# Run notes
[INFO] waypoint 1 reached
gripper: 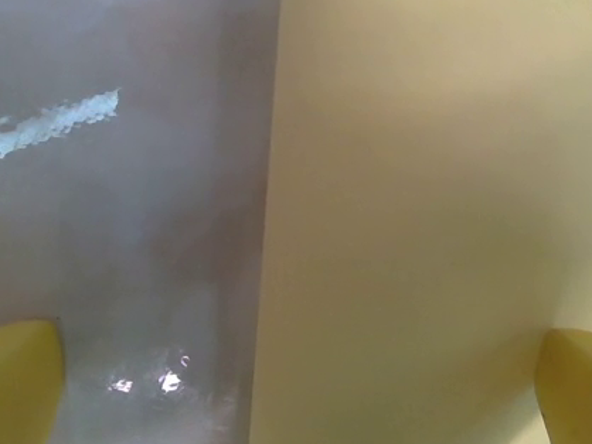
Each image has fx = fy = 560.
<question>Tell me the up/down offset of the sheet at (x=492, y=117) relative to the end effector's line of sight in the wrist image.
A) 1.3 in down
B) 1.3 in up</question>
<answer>B</answer>
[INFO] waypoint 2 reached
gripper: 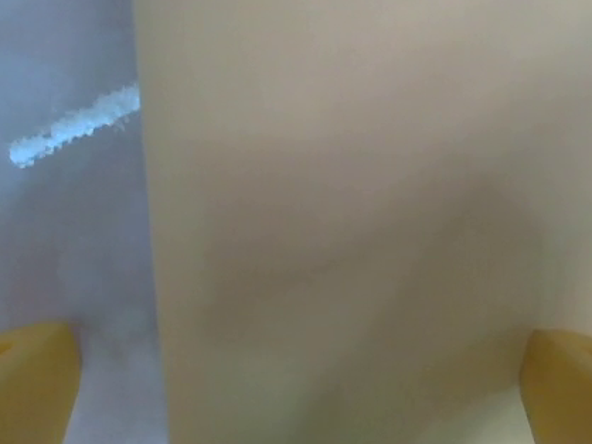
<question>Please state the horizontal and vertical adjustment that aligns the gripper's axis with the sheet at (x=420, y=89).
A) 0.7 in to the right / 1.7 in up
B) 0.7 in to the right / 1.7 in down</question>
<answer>A</answer>
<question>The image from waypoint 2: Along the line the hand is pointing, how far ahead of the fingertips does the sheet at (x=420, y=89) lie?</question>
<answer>0.4 in</answer>
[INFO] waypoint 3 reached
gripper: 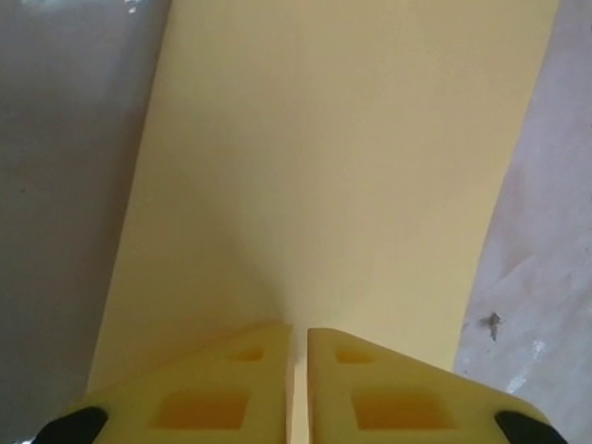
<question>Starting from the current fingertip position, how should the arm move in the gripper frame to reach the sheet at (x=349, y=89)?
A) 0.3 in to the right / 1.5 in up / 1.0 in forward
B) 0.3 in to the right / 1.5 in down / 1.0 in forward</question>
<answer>A</answer>
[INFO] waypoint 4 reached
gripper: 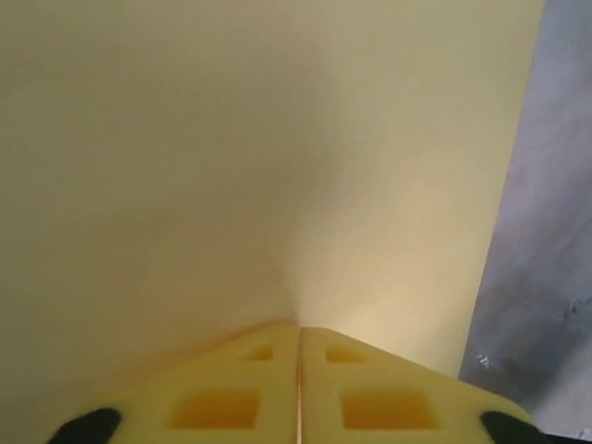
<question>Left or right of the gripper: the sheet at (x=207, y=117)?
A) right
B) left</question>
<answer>B</answer>
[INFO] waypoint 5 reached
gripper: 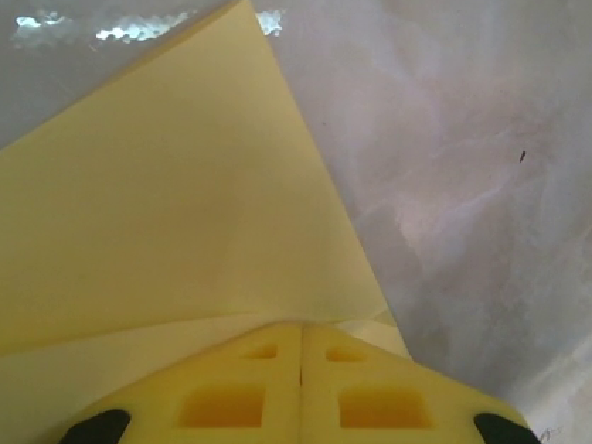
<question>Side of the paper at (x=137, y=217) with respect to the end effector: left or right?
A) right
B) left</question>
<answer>B</answer>
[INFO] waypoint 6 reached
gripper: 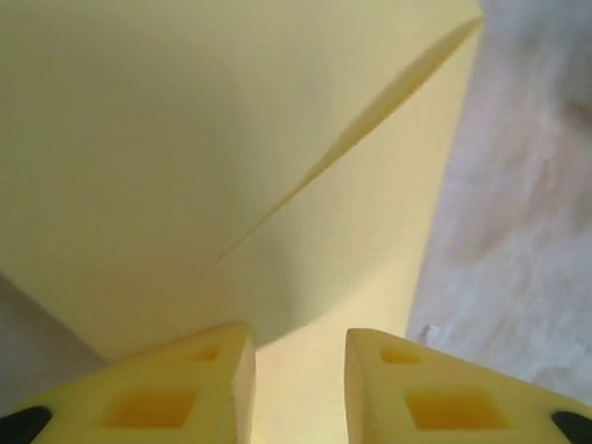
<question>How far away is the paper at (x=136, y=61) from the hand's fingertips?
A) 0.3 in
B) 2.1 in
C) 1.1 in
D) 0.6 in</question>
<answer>B</answer>
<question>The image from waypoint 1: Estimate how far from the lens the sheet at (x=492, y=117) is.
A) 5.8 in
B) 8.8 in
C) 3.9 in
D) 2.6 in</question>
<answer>C</answer>
